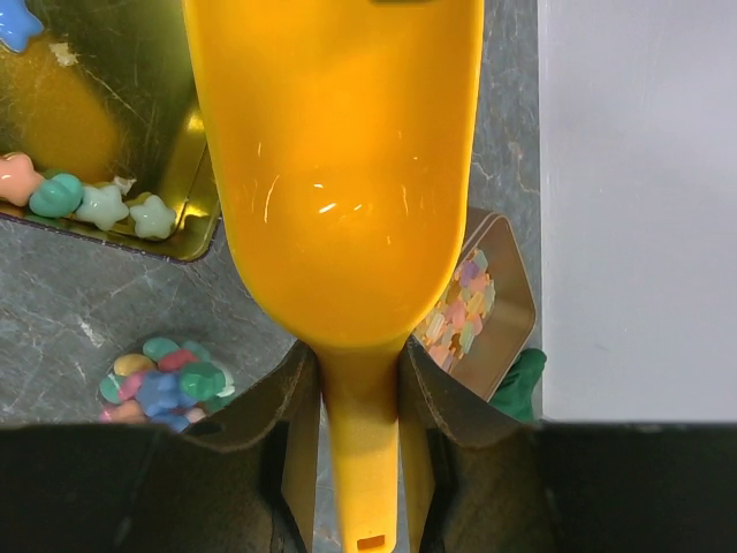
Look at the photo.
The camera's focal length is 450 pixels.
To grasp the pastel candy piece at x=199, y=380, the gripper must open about 2.3 centimeters.
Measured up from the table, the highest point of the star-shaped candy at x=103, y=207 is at 1.8 centimeters.
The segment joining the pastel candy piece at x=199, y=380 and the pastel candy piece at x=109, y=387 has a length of 6.0 centimeters.
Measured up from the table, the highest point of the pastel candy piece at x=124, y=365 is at 2.9 centimeters.
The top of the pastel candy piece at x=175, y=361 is 4.4 centimeters above the table.
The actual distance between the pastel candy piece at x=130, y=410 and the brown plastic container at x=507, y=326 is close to 42.2 centimeters.
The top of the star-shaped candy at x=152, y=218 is 1.7 centimeters above the table.
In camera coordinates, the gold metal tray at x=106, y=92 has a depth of 22.5 centimeters.
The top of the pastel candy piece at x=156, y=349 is 2.4 centimeters above the table.
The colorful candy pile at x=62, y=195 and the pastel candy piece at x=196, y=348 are 11.6 centimeters apart.
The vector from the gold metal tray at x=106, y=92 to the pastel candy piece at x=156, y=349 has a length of 14.1 centimeters.
